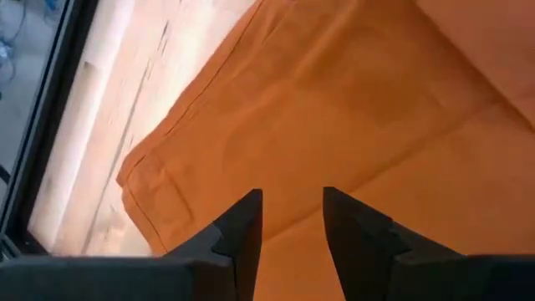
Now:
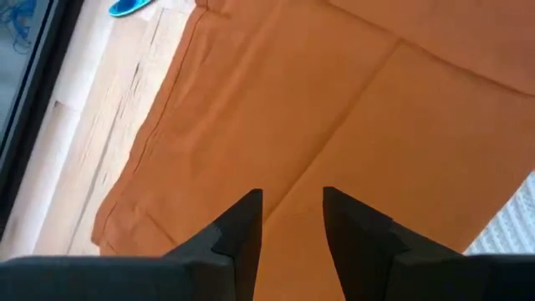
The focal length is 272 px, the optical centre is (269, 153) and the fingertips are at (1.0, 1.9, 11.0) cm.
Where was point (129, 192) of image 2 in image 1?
[159, 152]
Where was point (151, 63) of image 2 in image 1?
[182, 21]
